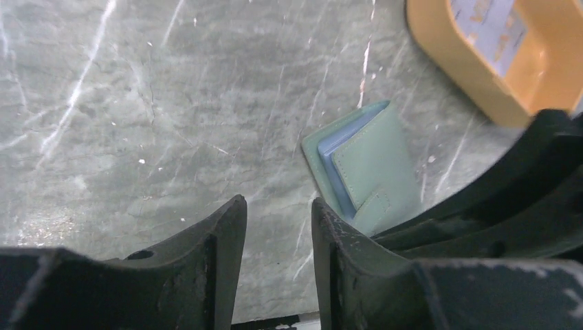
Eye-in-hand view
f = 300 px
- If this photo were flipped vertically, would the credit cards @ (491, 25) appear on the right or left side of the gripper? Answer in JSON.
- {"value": "right"}
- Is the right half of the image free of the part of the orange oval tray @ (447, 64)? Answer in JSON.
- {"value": "no"}
